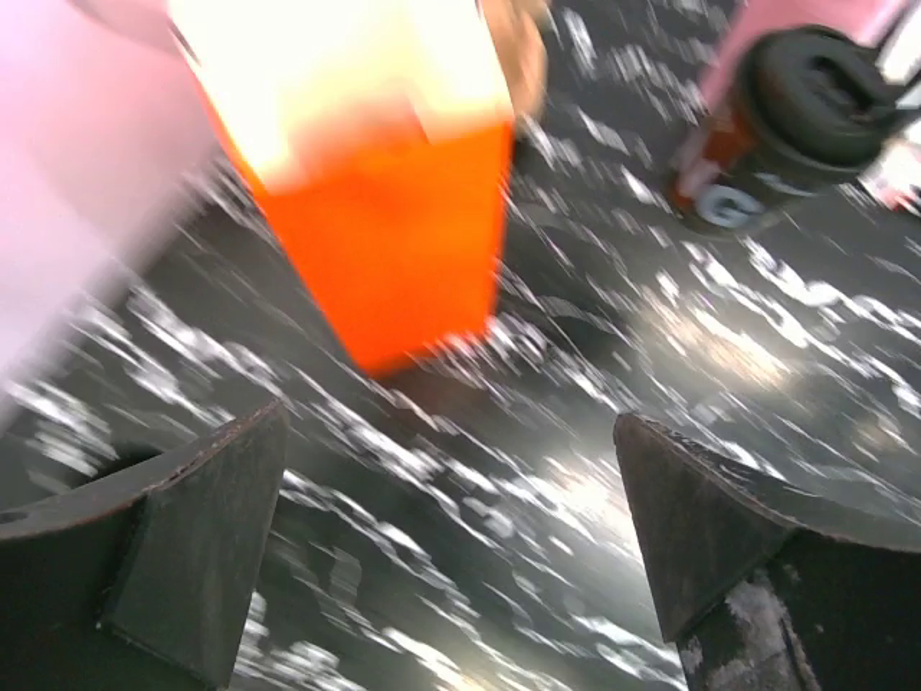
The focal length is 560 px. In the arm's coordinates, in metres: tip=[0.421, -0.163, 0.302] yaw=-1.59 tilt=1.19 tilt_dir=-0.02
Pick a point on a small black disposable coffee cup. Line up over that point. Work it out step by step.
Small black disposable coffee cup: pixel (808, 114)
Spot straight below the gripper: (454, 499)
Offset right in the image ≈ 0.159 m
Offset up in the image ≈ 0.156 m
Image right, in the arm's axes = (cos(yaw), sin(yaw)) = (cos(-1.59), sin(-1.59)) = (-0.019, -1.000)
Image up, in the arm's axes = (-sin(yaw), cos(yaw)) = (1.000, -0.019)
Move = offset right · image right + offset up · image up = 0.159 · (-0.019, -1.000) + 0.156 · (1.000, -0.019) = (0.153, -0.162) m
Goal = tip + move = (0.421, -0.163) + (0.153, -0.162) = (0.574, -0.325) m
Distance to move = √(0.153² + (-0.162)²) = 0.223 m
Already lined up (within 0.02 m)? 0.223 ≥ 0.02, so no
